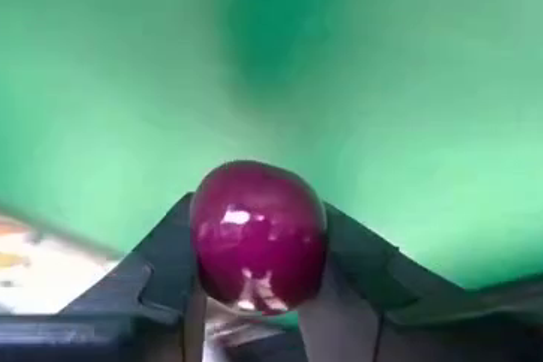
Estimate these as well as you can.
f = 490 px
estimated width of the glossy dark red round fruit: 2.2 centimeters
